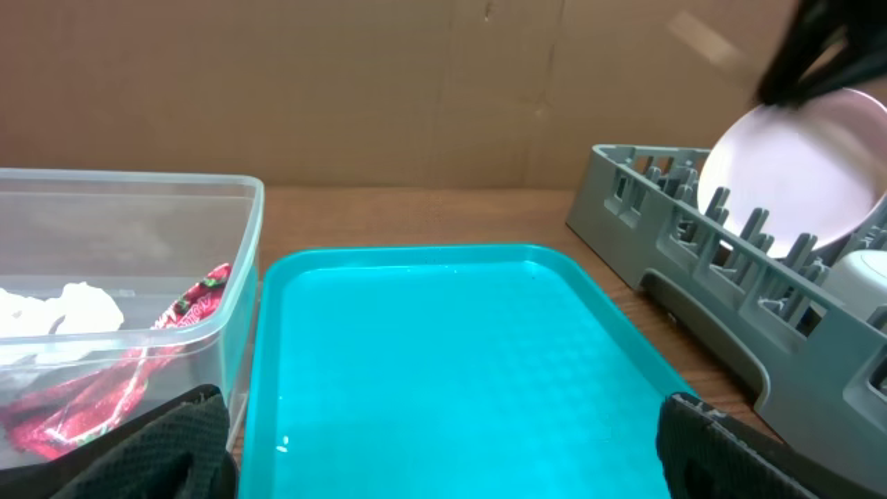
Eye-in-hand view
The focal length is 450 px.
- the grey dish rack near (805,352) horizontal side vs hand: Right
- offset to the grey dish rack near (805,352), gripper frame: 24.3 cm right / 12.1 cm down / 16.9 cm forward
